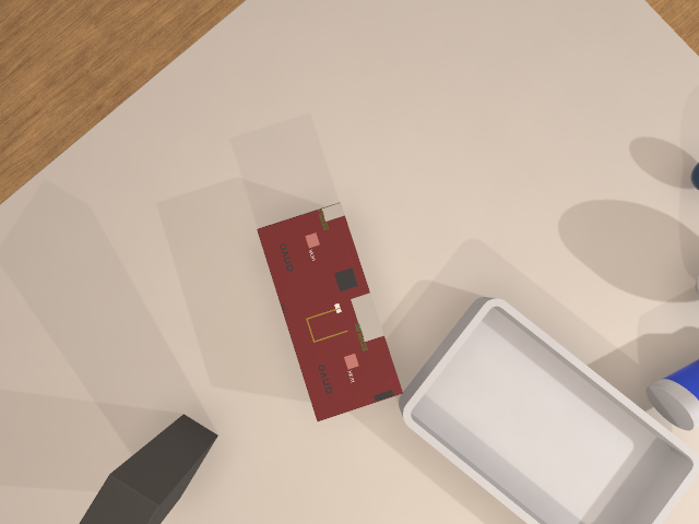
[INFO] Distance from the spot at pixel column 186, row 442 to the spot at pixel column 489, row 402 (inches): 12.0
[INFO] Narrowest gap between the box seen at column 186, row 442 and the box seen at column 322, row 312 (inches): 4.5
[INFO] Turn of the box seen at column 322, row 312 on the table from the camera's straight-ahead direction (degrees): 20
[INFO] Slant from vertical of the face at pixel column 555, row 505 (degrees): 90
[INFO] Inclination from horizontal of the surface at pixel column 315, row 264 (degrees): 0
